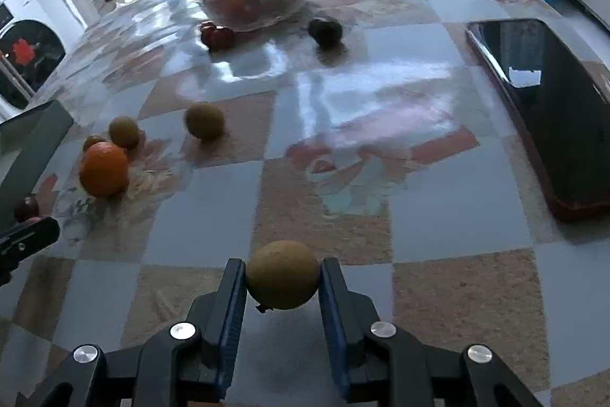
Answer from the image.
1. If the lens is focused on the dark fruit seen at (x=325, y=31), should I tell the photographer to turn the focus nearer or farther to sharpen the brown fruit seen at (x=284, y=271)?
nearer
2. If depth keying removed only the more distant of the brown fruit seen at (x=284, y=271) and the dark fruit seen at (x=325, y=31), would the dark fruit seen at (x=325, y=31) stay in the picture?
no
